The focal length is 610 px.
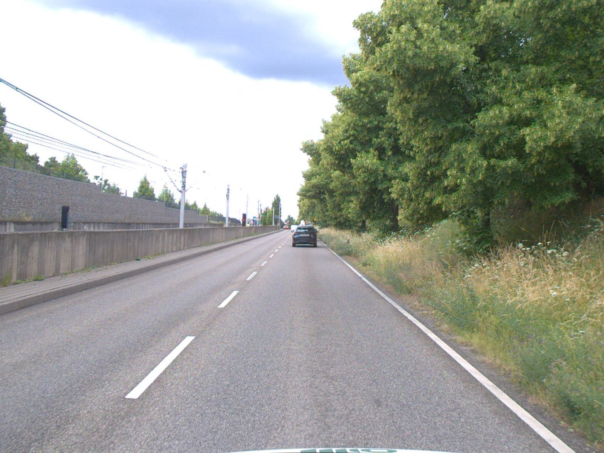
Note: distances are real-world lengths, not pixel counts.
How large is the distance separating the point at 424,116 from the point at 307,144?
148 feet

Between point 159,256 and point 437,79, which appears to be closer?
point 437,79

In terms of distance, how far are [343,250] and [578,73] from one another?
19.5m

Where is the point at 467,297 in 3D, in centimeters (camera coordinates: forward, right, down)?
(1029, 281, 114)

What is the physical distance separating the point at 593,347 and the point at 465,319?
4.01 m

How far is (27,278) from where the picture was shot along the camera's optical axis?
13.3m

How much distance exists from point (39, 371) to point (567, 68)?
11.7m

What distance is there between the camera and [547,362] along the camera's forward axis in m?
5.59

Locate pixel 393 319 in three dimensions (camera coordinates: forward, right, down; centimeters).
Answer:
(1013, 153, 147)

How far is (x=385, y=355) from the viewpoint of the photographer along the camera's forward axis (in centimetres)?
733

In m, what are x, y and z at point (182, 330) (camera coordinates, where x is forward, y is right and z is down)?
(8.90, -1.74, 1.43)

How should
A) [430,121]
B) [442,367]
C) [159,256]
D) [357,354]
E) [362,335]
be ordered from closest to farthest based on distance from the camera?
[442,367]
[357,354]
[362,335]
[430,121]
[159,256]

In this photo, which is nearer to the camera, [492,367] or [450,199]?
[492,367]

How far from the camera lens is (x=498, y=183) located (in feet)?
41.4

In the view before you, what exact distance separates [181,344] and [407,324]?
3676 mm

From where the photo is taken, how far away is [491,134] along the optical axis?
11787mm

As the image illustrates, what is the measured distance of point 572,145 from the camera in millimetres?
11091

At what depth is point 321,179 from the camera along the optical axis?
42831 millimetres

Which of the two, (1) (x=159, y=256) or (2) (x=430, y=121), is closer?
(2) (x=430, y=121)

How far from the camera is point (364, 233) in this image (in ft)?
123

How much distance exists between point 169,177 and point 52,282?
4044 cm

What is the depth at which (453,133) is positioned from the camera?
14101 mm

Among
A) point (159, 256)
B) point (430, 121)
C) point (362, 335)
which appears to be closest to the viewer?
point (362, 335)
